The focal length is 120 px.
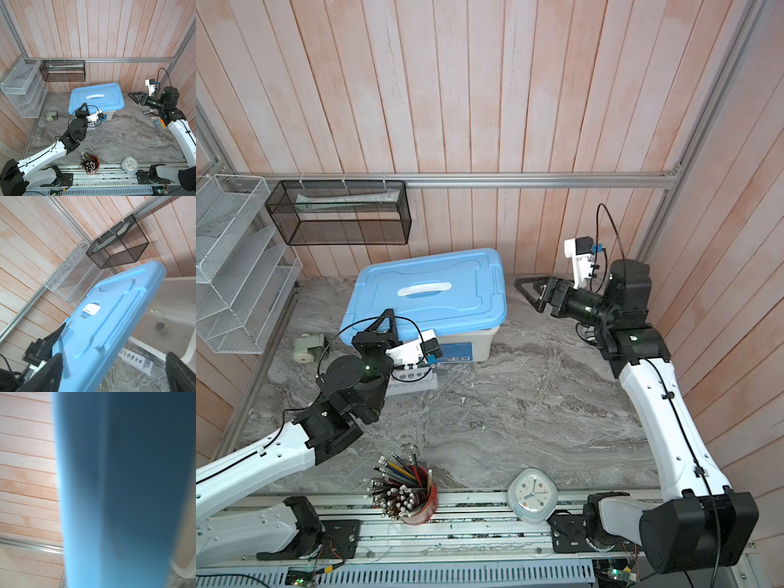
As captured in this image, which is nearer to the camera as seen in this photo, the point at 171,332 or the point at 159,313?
the point at 171,332

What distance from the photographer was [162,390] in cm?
36.9

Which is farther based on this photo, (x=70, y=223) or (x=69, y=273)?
(x=70, y=223)

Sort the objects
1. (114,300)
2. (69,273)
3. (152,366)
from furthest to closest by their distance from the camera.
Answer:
1. (69,273)
2. (152,366)
3. (114,300)

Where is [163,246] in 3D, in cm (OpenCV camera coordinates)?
(29.5, -20.2, 50.5)

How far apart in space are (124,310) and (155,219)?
447mm

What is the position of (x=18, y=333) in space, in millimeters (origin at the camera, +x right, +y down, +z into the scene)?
(-436, 209, 749)

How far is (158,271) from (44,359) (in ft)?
1.00

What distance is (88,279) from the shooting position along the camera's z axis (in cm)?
81.7

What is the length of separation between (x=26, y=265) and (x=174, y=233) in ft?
2.50

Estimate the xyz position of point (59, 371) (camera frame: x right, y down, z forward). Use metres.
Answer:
(-0.027, 0.053, 0.093)

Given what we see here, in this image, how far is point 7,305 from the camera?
717mm

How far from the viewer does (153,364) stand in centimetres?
42.9

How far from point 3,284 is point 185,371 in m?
0.84

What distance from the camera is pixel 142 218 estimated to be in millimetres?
473

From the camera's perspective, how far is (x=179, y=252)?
46.9 centimetres

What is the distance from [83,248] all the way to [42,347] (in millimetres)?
572

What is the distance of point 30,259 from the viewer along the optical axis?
0.74 m

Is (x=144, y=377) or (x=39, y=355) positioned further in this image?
(x=144, y=377)

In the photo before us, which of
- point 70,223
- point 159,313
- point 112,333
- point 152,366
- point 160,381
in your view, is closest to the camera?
point 112,333

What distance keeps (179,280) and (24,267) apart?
0.77 meters

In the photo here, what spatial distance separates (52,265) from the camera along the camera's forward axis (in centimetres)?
78.8

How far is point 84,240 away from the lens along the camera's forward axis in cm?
82.4
